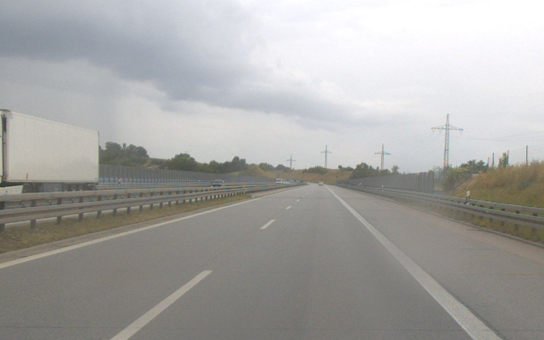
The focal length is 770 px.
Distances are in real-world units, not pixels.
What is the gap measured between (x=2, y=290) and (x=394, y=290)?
5370 mm

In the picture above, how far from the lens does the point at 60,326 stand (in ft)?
26.6

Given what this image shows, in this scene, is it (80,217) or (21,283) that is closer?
(21,283)

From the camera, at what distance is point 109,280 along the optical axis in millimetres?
11858

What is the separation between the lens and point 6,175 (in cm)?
3293

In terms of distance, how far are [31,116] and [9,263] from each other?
22.5 m

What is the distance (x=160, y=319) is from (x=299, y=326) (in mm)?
1560

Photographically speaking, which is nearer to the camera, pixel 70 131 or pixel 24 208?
pixel 24 208

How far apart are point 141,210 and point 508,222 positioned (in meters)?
15.3

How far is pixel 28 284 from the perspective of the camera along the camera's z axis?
11.4 m

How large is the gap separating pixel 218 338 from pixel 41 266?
7.32 metres

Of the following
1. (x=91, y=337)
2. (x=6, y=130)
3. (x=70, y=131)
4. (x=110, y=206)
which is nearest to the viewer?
(x=91, y=337)

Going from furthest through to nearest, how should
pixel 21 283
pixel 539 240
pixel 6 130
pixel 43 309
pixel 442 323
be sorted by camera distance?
1. pixel 6 130
2. pixel 539 240
3. pixel 21 283
4. pixel 43 309
5. pixel 442 323

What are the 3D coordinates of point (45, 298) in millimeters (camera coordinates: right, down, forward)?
(-2882, 1569, 10092)

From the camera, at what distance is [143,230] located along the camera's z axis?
23.6 meters

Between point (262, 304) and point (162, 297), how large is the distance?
150cm

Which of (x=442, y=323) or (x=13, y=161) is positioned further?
(x=13, y=161)

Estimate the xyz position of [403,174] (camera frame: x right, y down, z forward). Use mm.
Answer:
(12566, 389, 72272)

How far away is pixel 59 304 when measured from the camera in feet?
31.3

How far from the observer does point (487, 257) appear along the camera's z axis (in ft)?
50.6

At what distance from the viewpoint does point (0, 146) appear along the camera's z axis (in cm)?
3197

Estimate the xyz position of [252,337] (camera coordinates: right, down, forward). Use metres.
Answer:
(-0.19, 1.58, 7.56)

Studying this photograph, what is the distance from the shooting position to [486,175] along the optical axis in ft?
162
